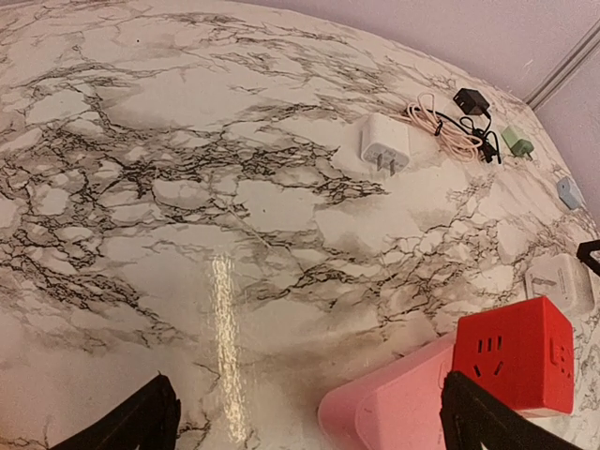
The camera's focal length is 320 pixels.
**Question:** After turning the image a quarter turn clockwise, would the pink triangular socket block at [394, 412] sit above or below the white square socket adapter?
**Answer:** above

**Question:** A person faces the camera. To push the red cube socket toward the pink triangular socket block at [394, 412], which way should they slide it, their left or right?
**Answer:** right

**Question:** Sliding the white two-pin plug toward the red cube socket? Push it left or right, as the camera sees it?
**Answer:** right

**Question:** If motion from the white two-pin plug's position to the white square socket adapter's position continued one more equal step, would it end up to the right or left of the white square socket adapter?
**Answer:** right

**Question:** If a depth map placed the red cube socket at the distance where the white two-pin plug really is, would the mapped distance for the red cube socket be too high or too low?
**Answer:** too high

